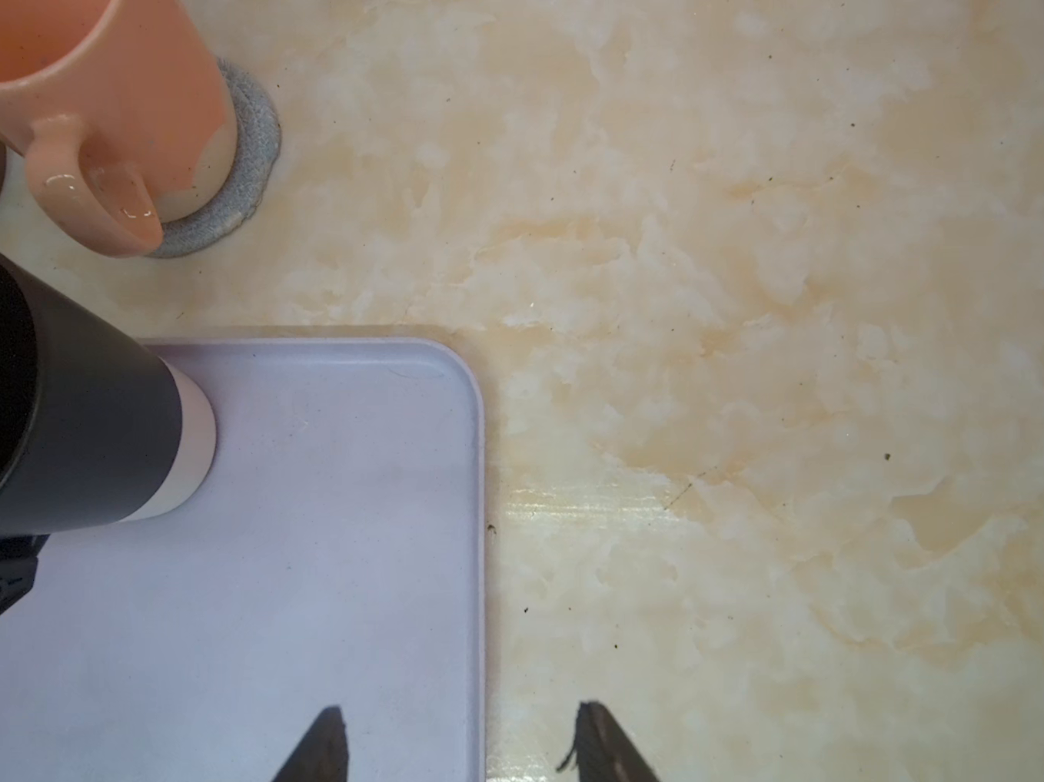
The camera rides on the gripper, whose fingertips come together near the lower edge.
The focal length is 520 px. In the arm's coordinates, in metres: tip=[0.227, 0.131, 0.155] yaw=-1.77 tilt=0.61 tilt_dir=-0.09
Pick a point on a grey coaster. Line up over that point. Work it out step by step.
Grey coaster: at (230, 209)
Where the gripper would land: (477, 608)
Gap right in the picture ≈ -0.123 m
Gap up in the picture ≈ 0.182 m
Picture right, in the arm's axes = (cos(yaw), sin(yaw)) = (cos(-1.77), sin(-1.77)) = (-0.198, -0.980)
Picture up, in the arm's axes = (-sin(yaw), cos(yaw)) = (0.980, -0.198)
Move = gap right × picture right + gap up × picture up = -0.123 × (-0.198, -0.980) + 0.182 × (0.980, -0.198) = (0.203, 0.085) m
Goal = tip + move = (0.227, 0.131) + (0.203, 0.085) = (0.430, 0.216) m
Length of the move = √(0.203² + 0.085²) = 0.220 m
Lined up already (within 0.02 m)? 0.220 ≥ 0.02, so no
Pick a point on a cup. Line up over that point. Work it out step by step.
Cup: at (91, 81)
Where the gripper would land: (477, 608)
Gap right in the picture ≈ -0.127 m
Gap up in the picture ≈ 0.176 m
Picture right, in the arm's axes = (cos(yaw), sin(yaw)) = (cos(-1.77), sin(-1.77)) = (-0.198, -0.980)
Picture up, in the arm's axes = (-sin(yaw), cos(yaw)) = (0.980, -0.198)
Move = gap right × picture right + gap up × picture up = -0.127 × (-0.198, -0.980) + 0.176 × (0.980, -0.198) = (0.198, 0.090) m
Goal = tip + move = (0.227, 0.131) + (0.198, 0.090) = (0.425, 0.221) m
Length of the move = √(0.198² + 0.090²) = 0.217 m
Lined up already (within 0.02 m)? 0.217 ≥ 0.02, so no
